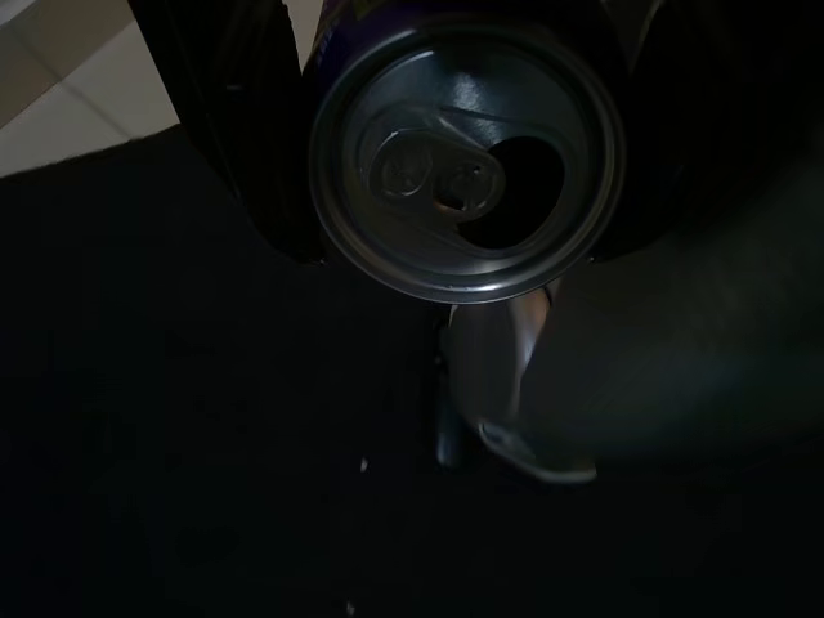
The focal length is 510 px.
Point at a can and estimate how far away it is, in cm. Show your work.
Location: (468, 148)
Edge pixels: (309, 151), (625, 151)
Apparent size = 625 - 309 = 316 px
Real size ~ 4.8 cm
Distance from the camera = focal length * real size / apparent size = 510 * 4.8 / 316 = 7.7 cm
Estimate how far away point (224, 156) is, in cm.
7.0
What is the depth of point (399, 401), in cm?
55.7
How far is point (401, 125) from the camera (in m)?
0.075
